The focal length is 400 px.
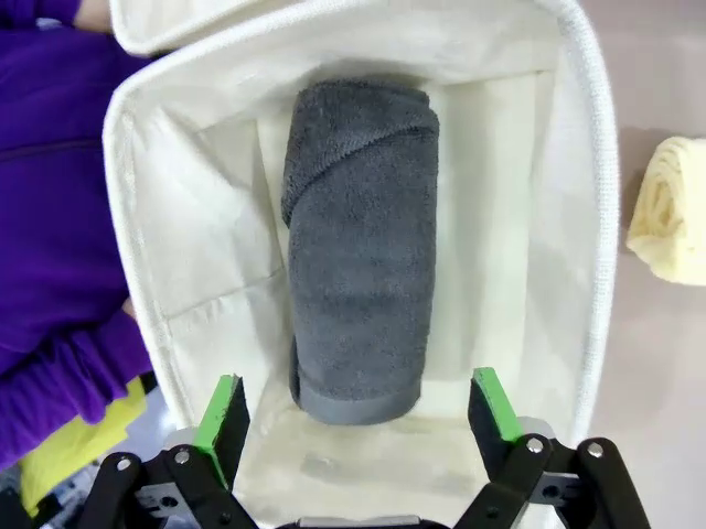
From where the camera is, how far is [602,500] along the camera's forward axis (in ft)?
0.223

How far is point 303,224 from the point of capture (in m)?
0.217

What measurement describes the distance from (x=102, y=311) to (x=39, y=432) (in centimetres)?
15.4

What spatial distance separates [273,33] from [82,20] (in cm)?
34.1

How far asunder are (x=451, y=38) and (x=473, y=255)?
0.476 feet

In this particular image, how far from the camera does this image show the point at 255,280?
0.270 meters

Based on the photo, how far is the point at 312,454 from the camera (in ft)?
0.907

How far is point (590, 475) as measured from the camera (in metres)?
0.076

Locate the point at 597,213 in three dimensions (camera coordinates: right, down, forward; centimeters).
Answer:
(7.6, -1.8, 10.8)

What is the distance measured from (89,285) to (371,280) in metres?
0.314

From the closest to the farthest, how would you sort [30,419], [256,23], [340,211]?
1. [256,23]
2. [340,211]
3. [30,419]

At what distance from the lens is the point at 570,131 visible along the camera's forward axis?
0.398ft

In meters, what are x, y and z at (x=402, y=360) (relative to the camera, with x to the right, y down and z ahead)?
(0.028, 0.051, 0.221)

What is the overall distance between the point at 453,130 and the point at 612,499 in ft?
0.712

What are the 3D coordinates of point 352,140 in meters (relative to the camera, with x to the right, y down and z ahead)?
(0.000, -0.064, 0.188)

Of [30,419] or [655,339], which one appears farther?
[30,419]

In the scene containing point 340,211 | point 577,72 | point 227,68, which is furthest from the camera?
point 340,211

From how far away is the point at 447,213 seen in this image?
9.90 inches

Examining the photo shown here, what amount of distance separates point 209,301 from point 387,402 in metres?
0.126

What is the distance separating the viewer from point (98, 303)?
14.52 inches

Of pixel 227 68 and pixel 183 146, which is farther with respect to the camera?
pixel 183 146

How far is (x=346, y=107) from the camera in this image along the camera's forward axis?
0.186 metres

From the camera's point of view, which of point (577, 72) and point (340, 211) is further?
point (340, 211)
